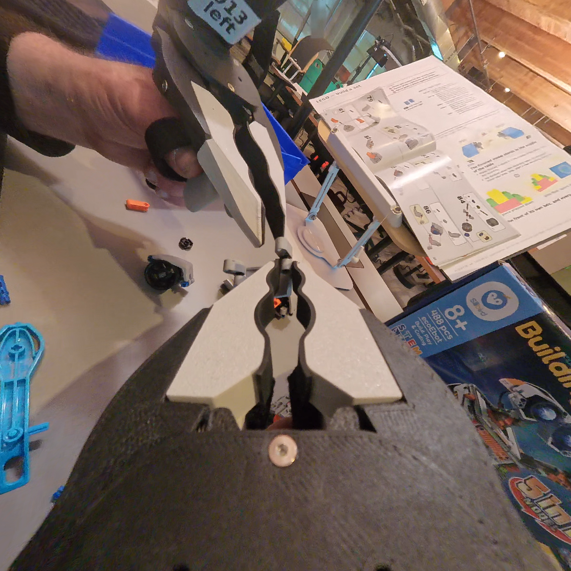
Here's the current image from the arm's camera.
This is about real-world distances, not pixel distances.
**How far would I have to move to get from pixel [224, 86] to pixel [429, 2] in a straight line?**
6.765 meters

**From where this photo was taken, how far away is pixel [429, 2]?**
4.181 meters

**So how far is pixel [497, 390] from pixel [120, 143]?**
0.452 meters

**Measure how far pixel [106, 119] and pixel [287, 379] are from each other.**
0.290 meters

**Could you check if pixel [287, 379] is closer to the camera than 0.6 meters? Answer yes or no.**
yes

